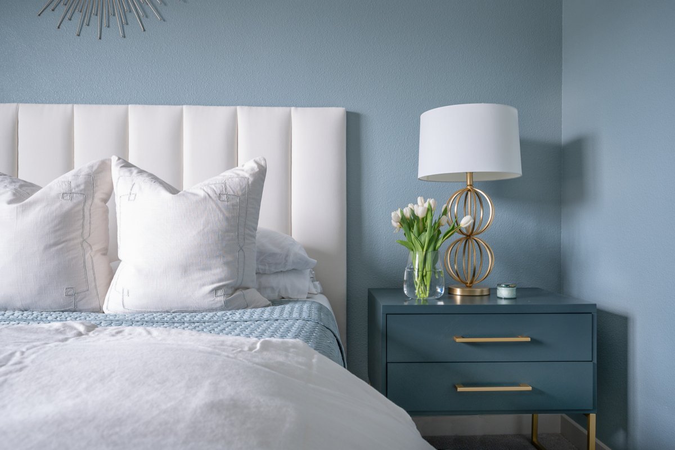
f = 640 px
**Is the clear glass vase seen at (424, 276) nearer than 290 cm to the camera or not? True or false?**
true

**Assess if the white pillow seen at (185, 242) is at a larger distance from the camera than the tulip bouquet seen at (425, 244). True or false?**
false

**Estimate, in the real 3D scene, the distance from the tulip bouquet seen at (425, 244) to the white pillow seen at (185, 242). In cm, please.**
approximately 79.8 cm

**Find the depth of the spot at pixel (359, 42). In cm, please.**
approximately 244.2 cm

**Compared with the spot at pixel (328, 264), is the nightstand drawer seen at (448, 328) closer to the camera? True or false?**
true

